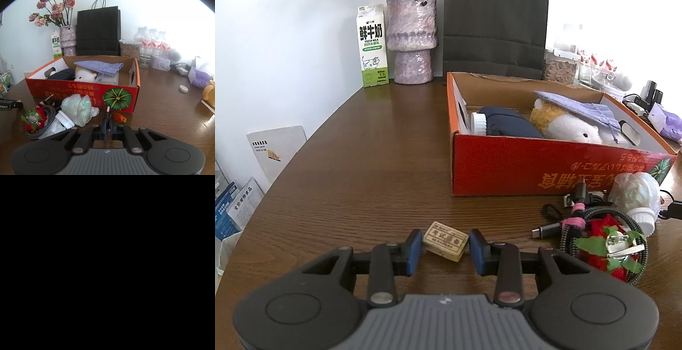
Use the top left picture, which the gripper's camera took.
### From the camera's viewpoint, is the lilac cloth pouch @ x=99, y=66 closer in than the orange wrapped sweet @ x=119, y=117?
nope

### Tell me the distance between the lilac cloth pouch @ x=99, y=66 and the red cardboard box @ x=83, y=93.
Measured point to point, the lilac cloth pouch @ x=99, y=66 and the red cardboard box @ x=83, y=93 are 140 mm apart.

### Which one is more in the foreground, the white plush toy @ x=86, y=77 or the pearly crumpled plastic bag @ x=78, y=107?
Of the white plush toy @ x=86, y=77 and the pearly crumpled plastic bag @ x=78, y=107, the lower depth value goes to the pearly crumpled plastic bag.

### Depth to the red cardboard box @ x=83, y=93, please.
The red cardboard box @ x=83, y=93 sits 208 mm from the camera.

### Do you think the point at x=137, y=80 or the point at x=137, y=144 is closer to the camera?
Looking at the point at x=137, y=80 and the point at x=137, y=144, what sits nearer the lens is the point at x=137, y=144.

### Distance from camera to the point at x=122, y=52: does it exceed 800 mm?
nope

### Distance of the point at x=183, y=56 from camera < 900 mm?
yep

